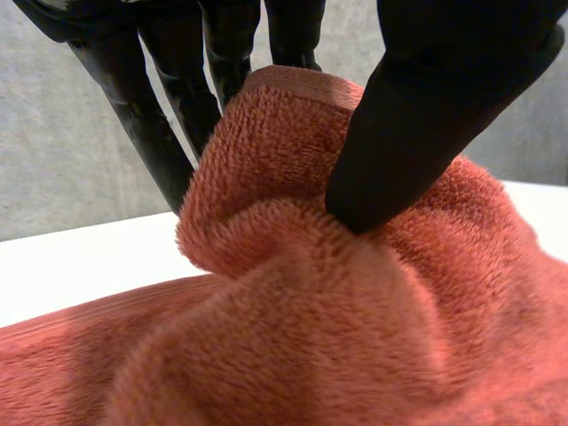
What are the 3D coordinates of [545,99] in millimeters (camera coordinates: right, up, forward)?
(794, 354, 1052)

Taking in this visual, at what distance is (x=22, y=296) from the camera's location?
13.10 inches

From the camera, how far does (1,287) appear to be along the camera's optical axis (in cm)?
35.7

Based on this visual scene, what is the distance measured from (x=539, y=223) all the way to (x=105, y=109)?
611 mm

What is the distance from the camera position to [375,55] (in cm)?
76.4

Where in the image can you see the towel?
[311, 337]

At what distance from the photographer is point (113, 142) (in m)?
0.56

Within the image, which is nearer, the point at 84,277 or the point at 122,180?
the point at 84,277

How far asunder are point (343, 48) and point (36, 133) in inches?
22.78

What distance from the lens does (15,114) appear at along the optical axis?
19.53 inches

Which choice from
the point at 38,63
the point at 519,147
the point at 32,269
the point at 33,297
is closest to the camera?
the point at 33,297

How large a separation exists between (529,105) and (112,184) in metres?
1.15

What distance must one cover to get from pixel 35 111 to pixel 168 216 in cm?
24.4

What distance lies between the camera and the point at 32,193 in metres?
0.52

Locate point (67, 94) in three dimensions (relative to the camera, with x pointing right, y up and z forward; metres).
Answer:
(-0.327, 0.183, 0.520)

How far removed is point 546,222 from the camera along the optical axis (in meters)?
0.38

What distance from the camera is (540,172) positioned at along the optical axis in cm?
114.5

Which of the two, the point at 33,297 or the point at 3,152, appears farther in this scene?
the point at 3,152
